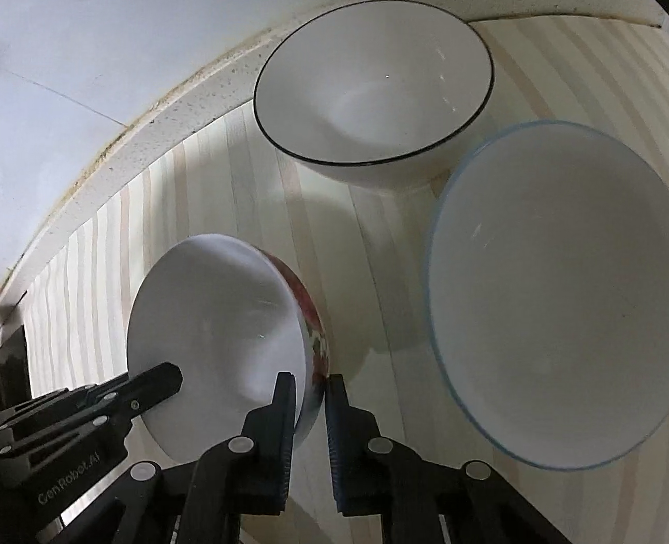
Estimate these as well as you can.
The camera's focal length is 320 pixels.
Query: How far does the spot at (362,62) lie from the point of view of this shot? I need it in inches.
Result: 7.3 in
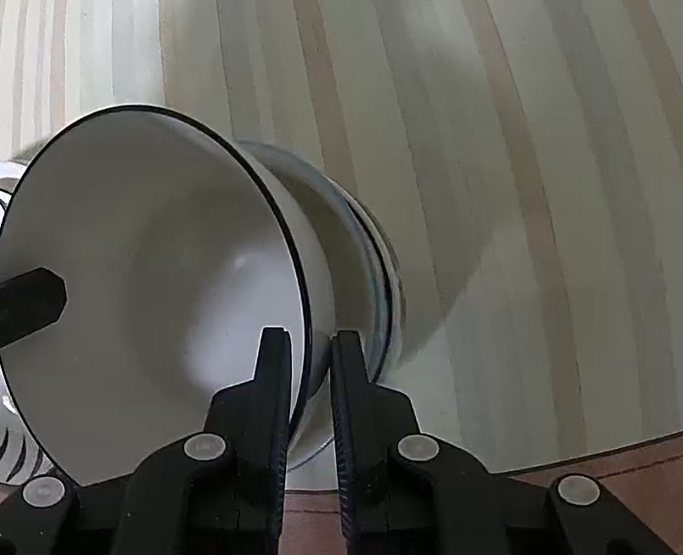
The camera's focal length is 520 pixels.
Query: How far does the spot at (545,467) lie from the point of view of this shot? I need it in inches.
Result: 8.3 in
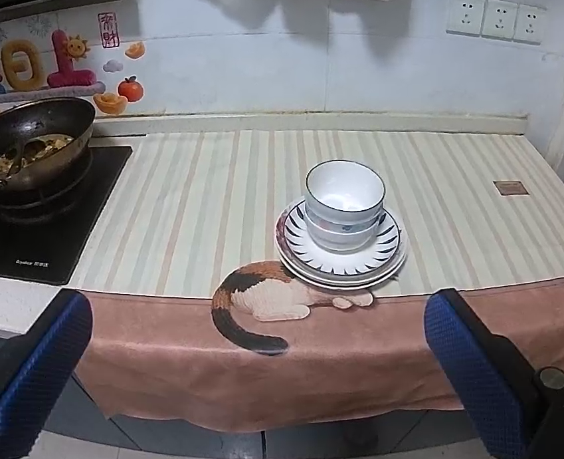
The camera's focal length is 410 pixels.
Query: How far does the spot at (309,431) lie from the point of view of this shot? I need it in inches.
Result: 32.1 in
